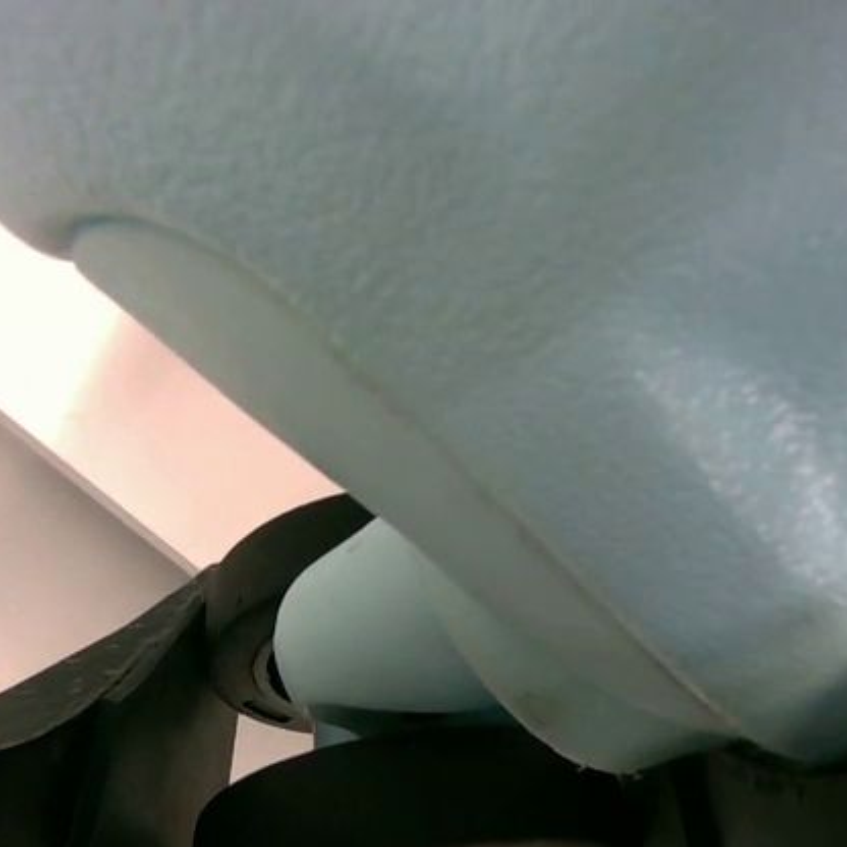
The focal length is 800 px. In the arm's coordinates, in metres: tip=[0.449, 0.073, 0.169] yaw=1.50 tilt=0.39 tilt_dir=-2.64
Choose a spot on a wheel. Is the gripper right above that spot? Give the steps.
Wheel: pixel (422, 835)
Where the gripper would land: (527, 322)
Error right in the image ~ 0.016 m, after correcting for the viewing angle (in raw pixels, the point is left of the landing spot)
Error up in the image ~ 0.015 m, after correcting for the viewing angle (in raw pixels, the point is below the landing spot)
Image right, in the arm's axes = (cos(yaw), sin(yaw)) = (cos(1.50), sin(1.50)) = (0.071, 0.997)
Image up, in the arm's axes = (-sin(yaw), cos(yaw)) = (-0.997, 0.071)
Move = error right * image right + error up * image up = 0.016 * (0.071, 0.997) + 0.015 * (-0.997, 0.071) = (-0.014, 0.017) m
Goal = tip + move = (0.449, 0.073) + (-0.014, 0.017) = (0.435, 0.090) m
Length of the move = sqrt((-0.014)**2 + 0.017**2) = 0.022 m
Lined up (within 0.02 m)? 0.022 >= 0.02, so no
